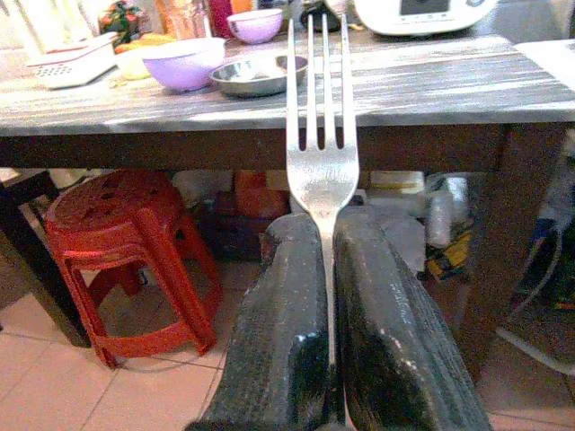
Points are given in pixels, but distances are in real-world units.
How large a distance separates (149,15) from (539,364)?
1369 millimetres

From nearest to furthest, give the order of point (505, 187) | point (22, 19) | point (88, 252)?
point (505, 187), point (88, 252), point (22, 19)

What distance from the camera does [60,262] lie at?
83.3 cm

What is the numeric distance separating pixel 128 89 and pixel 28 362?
36.04 inches

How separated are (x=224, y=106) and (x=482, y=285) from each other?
48.0 centimetres

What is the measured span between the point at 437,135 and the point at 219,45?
0.367m

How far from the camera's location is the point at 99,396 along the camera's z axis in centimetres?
96.7

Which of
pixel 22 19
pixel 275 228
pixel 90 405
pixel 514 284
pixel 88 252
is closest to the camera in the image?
pixel 275 228

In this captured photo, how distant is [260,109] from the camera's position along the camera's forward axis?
0.489 meters

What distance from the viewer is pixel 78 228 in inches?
31.71

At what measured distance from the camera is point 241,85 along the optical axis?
51.1cm

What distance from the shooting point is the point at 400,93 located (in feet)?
1.555

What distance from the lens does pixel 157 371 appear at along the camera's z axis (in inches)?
39.66

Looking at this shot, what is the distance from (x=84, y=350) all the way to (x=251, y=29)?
102.2 cm

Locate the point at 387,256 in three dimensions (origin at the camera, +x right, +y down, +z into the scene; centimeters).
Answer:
(2.0, 0.9, 7.2)

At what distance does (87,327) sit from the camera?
941 millimetres

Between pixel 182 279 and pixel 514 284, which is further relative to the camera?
pixel 182 279

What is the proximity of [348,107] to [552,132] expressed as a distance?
403 millimetres

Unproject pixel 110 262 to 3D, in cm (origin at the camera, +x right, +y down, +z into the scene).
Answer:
(-39.7, 11.4, 82.0)

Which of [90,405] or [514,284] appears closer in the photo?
[514,284]

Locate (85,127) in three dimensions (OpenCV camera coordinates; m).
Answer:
(-0.298, -0.124, 0.539)

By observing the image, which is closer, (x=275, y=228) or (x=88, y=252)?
(x=275, y=228)

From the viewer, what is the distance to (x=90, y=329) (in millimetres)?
941
